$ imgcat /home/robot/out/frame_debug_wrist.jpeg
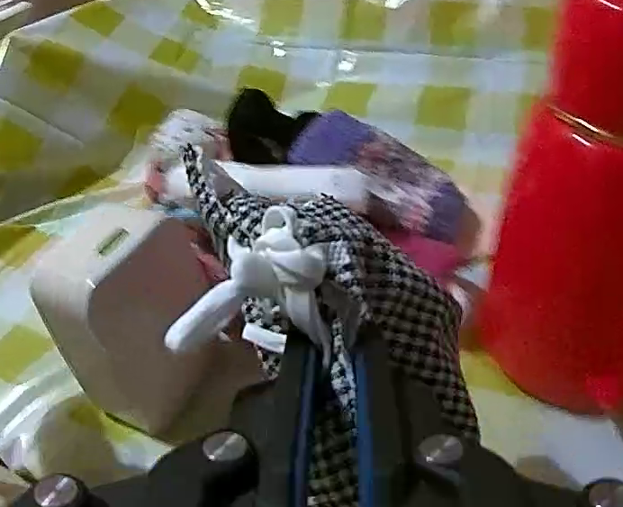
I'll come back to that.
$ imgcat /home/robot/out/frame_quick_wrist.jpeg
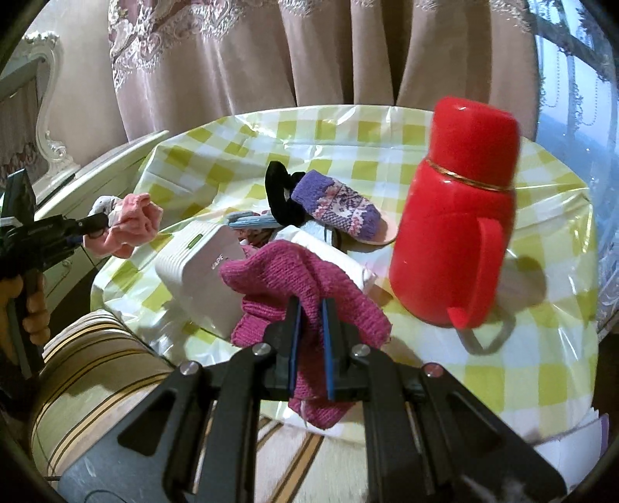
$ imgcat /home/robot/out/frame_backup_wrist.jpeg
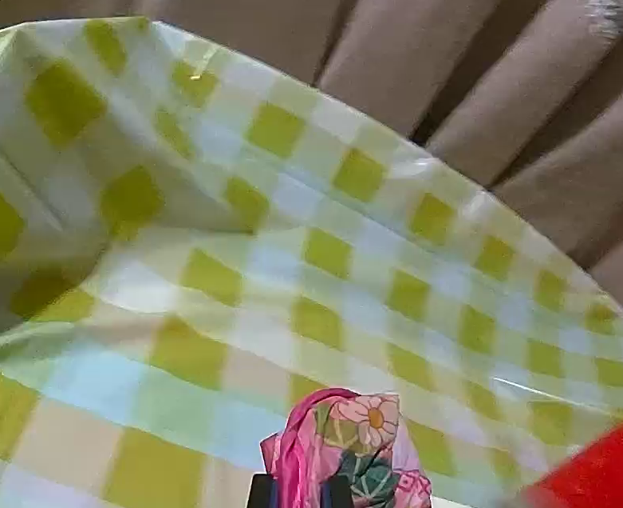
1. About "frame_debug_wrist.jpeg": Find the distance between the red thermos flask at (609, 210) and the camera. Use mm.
222 millimetres from the camera.
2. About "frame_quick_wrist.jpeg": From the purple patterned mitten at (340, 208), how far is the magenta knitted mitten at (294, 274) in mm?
228 millimetres or so.
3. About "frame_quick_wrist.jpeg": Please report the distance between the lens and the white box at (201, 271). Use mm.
Maybe 203 millimetres.
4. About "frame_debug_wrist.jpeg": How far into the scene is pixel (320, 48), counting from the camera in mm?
Pixel (320, 48) sits about 659 millimetres away.
